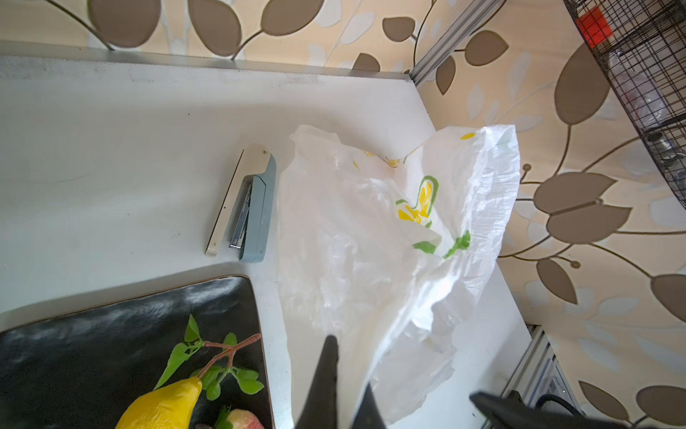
### Planning a pinch grasp on the stapler at 248,200: how wide is it? Answer in a sentence.
The estimated width of the stapler at 248,200 is 5.8 cm.

### Along its longest axis, how long is the stapler at 248,200? Answer in a sentence.
Based on the photo, the length of the stapler at 248,200 is estimated at 13.1 cm.

### how far is the stapler at 248,200 from the yellow pear at 160,410 in real life
Answer in a sentence.
Measured in 3D, the distance from the yellow pear at 160,410 to the stapler at 248,200 is 20.6 cm.

### What's the depth to the yellow pear at 160,410? Answer in a sentence.
By my estimate, the yellow pear at 160,410 is 19.9 cm from the camera.

### Find the distance between the dark square plate at 79,362 and the camera. Answer in a sentence.
The z-distance from the camera to the dark square plate at 79,362 is 21.2 cm.

